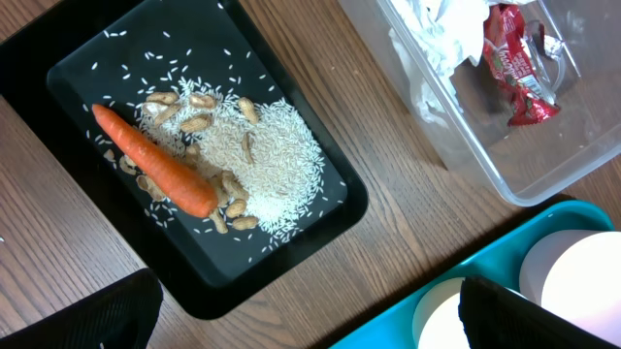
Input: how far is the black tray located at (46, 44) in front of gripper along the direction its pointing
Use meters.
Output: Approximately 0.202 m.
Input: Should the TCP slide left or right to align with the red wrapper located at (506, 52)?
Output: Right.
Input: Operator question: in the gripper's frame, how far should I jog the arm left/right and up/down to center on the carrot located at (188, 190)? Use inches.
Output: Left by 4.0 in / down by 2.1 in.
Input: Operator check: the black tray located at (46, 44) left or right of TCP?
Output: Left.
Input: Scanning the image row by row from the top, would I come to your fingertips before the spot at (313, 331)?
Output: Yes.
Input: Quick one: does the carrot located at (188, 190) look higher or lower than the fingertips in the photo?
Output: Higher.
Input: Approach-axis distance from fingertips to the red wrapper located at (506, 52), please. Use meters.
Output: Approximately 0.201 m.
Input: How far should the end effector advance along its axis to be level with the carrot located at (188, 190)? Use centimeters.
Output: Approximately 15.9 cm.
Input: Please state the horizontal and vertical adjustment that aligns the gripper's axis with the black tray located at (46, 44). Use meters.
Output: Left by 0.215 m / up by 0.057 m.
